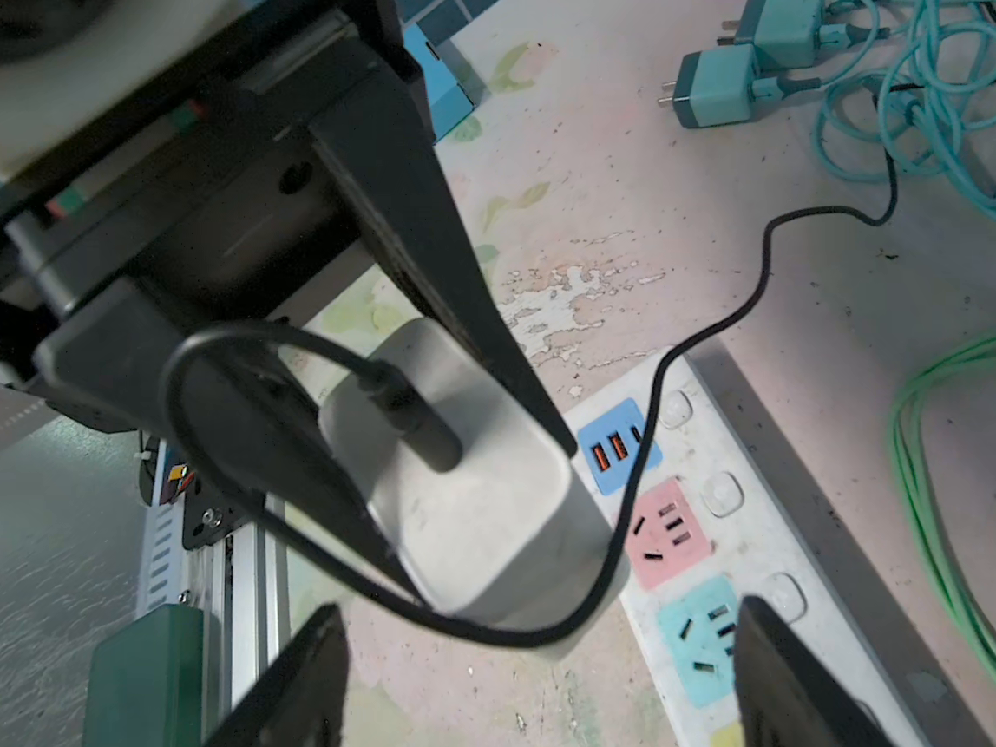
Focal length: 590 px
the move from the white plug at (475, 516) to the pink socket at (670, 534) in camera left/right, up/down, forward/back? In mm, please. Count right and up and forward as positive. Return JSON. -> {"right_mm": 70, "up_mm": -62, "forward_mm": 156}
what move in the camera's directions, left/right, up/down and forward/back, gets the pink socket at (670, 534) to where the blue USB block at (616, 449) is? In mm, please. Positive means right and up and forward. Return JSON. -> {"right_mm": -19, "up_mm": 26, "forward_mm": 31}
